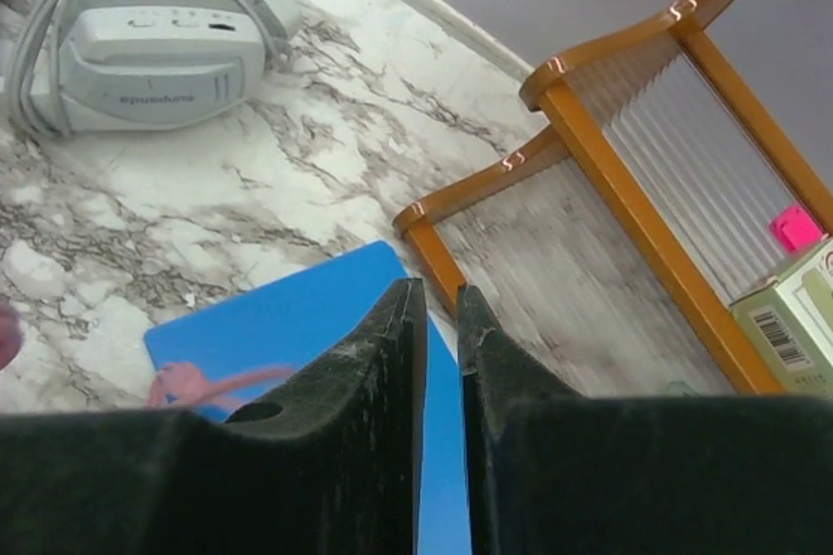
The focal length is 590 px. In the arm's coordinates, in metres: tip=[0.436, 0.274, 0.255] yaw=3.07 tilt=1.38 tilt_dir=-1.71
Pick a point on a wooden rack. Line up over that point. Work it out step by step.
Wooden rack: pixel (639, 204)
Spot straight below the gripper: (318, 434)
Error right in the picture ≈ 0.126 m
Error up in the picture ≈ 0.092 m
Picture right, in the arm's axes = (cos(yaw), sin(yaw)) = (cos(3.07), sin(3.07)) = (-0.997, 0.072)
Picture up, in the arm's axes = (-sin(yaw), cos(yaw)) = (-0.072, -0.997)
Move = error right · picture right + error up · picture up = 0.126 · (-0.997, 0.072) + 0.092 · (-0.072, -0.997) = (-0.132, -0.083) m
New position = tip + move = (0.436, 0.274) + (-0.132, -0.083) = (0.304, 0.191) m
Length of the move = √((-0.132)² + (-0.083)²) = 0.156 m
Lined up before moving (within 0.02 m)? 0.156 ≥ 0.02, so no
